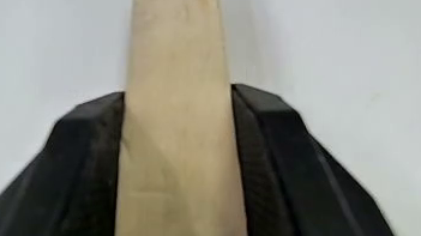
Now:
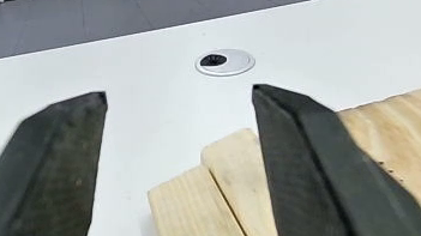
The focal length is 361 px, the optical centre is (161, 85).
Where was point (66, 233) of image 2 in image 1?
on the gripper
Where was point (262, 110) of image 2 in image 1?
on the gripper
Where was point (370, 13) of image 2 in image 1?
out of view
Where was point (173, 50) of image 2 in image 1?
out of view
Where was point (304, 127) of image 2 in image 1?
on the gripper
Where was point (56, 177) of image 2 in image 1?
on the gripper
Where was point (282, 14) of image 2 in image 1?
out of view
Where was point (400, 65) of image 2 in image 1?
out of view
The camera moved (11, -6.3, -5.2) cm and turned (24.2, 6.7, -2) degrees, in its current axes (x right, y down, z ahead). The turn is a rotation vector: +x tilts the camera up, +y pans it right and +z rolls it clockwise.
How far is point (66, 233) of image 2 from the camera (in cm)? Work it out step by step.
In image 1: it moves with the camera, so can't triangulate
Depth by eye: about 7.1 cm
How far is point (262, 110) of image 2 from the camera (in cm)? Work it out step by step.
In image 1: it moves with the camera, so can't triangulate
Depth by eye: about 8.8 cm
